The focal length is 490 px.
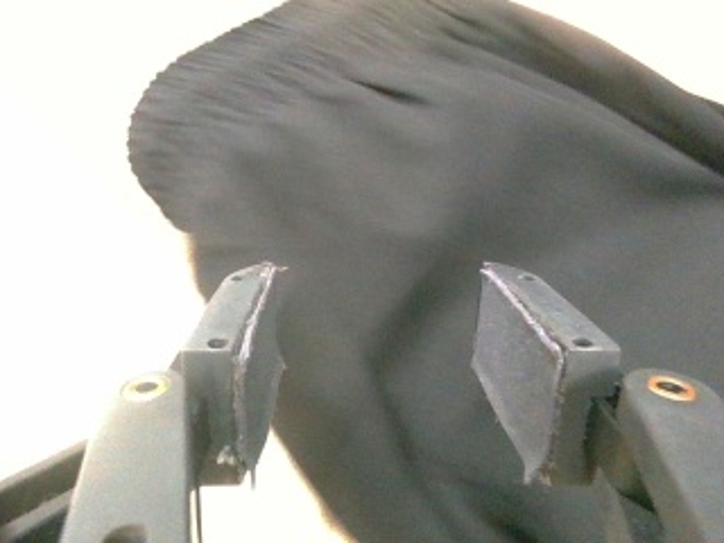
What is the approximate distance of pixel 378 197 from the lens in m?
0.22

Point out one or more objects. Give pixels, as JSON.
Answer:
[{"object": "dark cloth", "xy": [485, 145]}]

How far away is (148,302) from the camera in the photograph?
18.5 centimetres

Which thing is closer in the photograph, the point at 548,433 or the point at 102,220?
the point at 548,433

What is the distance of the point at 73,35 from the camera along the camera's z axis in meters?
0.29

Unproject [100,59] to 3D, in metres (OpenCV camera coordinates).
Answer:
(-0.152, -0.123, 0.275)

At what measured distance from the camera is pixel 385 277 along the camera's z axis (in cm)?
20.1

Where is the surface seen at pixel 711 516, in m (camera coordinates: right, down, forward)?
(0.034, 0.024, 0.049)

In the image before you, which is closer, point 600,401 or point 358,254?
point 600,401

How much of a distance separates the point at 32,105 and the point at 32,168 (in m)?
0.05

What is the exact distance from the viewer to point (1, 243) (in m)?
0.20

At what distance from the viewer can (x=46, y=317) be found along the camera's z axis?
178mm

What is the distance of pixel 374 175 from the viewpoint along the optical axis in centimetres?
22.5

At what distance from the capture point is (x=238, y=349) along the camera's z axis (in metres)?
0.07

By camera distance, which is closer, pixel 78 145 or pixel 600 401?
pixel 600 401

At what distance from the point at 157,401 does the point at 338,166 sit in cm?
17.7

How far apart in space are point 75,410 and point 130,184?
109 mm

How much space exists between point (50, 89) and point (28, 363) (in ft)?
0.55
